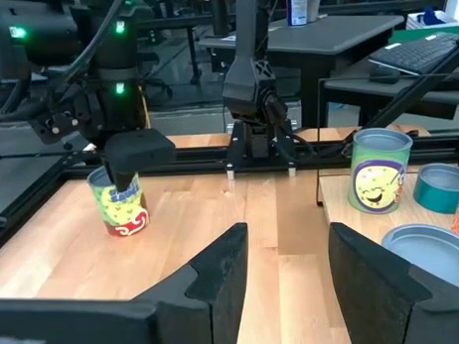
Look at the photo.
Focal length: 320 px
Ignoring sideways offset, the teal can near (381,144) is ahead of the fingertips along the approach axis by 27.4cm.
Horizontally, the teal can near (381,144) is offset from the gripper to the right.
